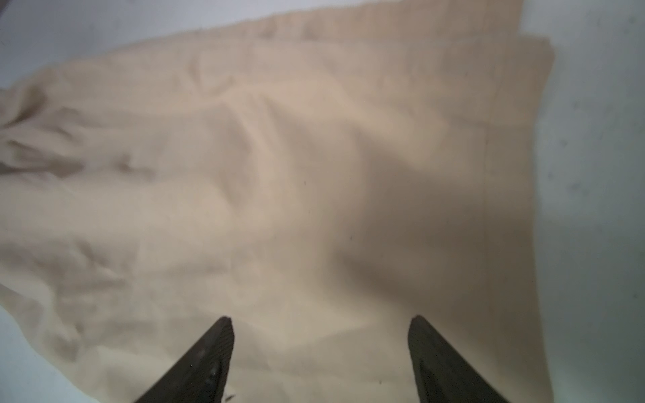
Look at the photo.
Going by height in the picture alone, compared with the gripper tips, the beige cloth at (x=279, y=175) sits higher.
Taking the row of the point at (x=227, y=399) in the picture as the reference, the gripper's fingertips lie above it.
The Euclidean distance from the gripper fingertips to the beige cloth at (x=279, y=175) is 115 millimeters.
